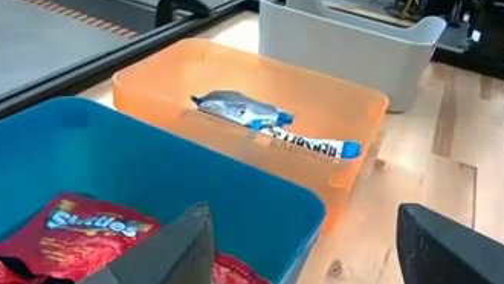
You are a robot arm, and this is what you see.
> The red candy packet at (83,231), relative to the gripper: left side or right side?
left
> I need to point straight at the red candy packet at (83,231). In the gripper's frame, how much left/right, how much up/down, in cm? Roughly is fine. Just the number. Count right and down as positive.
(-11, 9)
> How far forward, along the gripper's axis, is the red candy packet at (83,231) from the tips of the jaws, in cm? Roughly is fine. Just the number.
15
